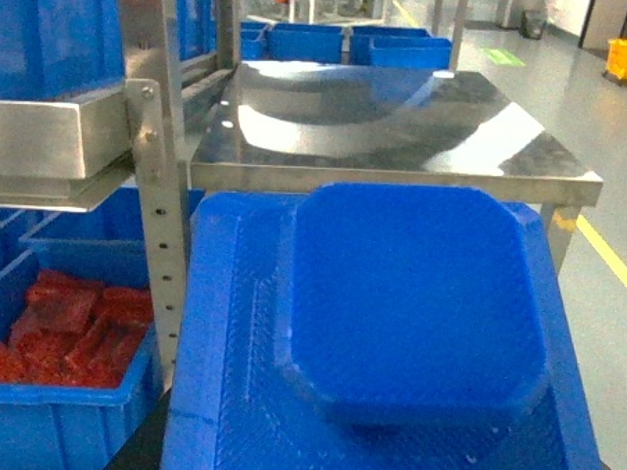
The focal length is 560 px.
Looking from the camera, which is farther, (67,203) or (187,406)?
(67,203)

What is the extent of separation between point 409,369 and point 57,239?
123.5cm

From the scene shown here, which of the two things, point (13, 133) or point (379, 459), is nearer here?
point (379, 459)

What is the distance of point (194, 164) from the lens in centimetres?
72.7

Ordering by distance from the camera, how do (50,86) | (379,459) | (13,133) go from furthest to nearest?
(50,86) → (13,133) → (379,459)

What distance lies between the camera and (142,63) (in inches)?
23.47

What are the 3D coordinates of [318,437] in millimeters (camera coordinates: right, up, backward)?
(1, -22, -61)

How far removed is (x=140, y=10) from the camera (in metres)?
0.57

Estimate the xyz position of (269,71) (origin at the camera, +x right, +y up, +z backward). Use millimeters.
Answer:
(-94, 348, -1201)

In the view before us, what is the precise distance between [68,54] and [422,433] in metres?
0.71

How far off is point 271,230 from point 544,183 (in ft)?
2.48

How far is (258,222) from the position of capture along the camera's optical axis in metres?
0.07

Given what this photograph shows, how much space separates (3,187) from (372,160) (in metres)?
0.46

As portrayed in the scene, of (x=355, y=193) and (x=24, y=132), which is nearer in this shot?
(x=355, y=193)

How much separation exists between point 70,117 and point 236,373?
1.612ft

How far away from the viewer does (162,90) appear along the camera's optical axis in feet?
2.01

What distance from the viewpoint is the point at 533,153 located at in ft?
2.73

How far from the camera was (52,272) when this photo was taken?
112.7 centimetres

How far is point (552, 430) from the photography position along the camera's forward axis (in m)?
0.06

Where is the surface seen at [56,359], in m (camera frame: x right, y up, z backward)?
(-0.433, -0.211, -0.925)

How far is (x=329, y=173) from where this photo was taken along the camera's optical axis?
742 millimetres

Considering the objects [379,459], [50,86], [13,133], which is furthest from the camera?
[50,86]

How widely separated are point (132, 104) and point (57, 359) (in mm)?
526
